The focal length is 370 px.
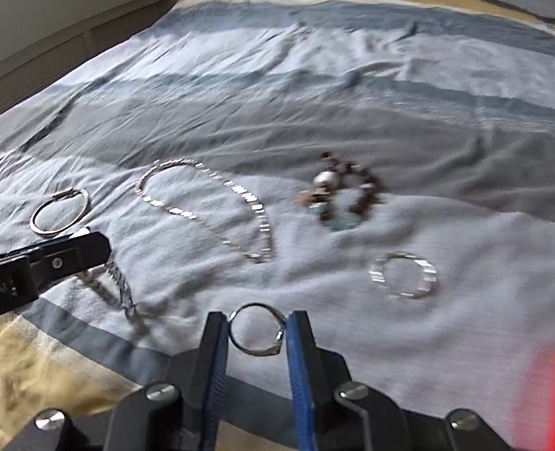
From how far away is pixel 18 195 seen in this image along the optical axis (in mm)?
364

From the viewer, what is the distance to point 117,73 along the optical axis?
660 mm

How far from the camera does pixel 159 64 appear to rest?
66.1cm

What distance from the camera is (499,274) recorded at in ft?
0.70

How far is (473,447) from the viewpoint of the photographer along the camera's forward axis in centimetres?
5.7

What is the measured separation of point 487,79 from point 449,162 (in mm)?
279

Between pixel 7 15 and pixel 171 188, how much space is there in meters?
1.40

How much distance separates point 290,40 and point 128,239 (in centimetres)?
54.6

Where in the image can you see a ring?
(257, 330)

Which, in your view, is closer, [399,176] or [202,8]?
[399,176]

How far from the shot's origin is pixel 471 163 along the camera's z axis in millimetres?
305

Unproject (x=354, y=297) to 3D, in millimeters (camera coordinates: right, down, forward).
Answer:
(47, 43, 218)

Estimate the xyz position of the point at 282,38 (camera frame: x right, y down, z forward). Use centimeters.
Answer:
(1.3, -37.7, 67.3)

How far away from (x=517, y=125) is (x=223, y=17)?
92.2 cm

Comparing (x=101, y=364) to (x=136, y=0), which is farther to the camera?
(x=136, y=0)

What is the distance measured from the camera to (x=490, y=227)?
244 millimetres

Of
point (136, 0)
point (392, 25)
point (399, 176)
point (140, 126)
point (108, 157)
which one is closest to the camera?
point (399, 176)

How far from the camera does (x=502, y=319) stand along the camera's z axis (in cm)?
18.8
